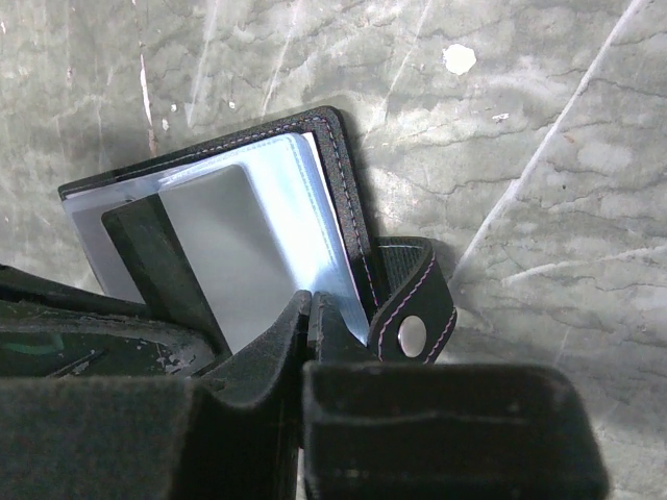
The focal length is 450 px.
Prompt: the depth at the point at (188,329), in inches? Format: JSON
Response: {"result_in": 6.6}

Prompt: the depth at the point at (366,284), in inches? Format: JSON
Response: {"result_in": 5.5}

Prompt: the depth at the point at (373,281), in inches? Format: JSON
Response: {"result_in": 5.5}

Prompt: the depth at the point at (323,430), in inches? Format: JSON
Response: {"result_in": 1.3}

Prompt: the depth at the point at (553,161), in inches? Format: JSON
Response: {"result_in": 4.1}

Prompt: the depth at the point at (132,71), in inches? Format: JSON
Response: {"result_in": 6.6}

